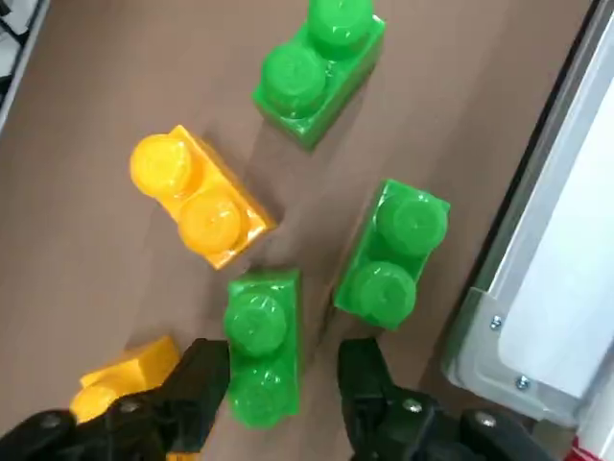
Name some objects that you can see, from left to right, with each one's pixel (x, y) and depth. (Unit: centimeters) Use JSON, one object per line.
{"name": "yellow toy block", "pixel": [145, 368], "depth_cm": 17.8}
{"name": "yellow toy block", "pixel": [217, 219], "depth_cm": 15.1}
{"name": "green toy block", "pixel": [261, 317], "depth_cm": 15.2}
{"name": "green toy block", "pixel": [307, 80], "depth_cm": 14.7}
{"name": "green toy block", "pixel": [404, 225], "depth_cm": 14.6}

